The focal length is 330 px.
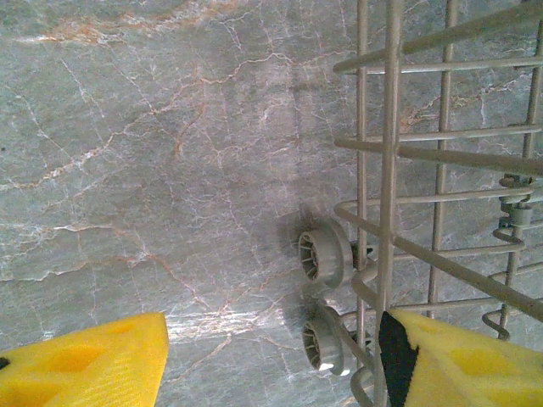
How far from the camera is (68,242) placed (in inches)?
6.02

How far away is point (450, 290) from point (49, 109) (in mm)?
259

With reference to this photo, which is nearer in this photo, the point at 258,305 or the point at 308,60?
the point at 308,60

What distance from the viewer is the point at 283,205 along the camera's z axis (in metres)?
0.181

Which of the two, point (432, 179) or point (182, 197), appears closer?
point (182, 197)

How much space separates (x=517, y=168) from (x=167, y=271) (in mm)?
149

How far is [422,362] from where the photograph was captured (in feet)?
0.221

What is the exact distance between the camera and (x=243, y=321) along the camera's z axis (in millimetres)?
189

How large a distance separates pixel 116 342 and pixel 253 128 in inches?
4.69

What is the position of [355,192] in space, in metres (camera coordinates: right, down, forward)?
(0.050, -0.007, 0.192)

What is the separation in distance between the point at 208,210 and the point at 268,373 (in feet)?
0.358

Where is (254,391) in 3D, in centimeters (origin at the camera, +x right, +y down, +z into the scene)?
(-0.8, 11.3, 20.1)

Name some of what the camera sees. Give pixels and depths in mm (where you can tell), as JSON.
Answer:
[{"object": "marble table", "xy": [153, 169], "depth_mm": 157}, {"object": "rack wire", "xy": [390, 127]}]

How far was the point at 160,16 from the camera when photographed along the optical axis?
0.144 m

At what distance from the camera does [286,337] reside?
200 millimetres

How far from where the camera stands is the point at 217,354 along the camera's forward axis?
0.188 meters

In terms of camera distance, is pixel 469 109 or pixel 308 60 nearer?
pixel 308 60

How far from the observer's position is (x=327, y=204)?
0.618 feet
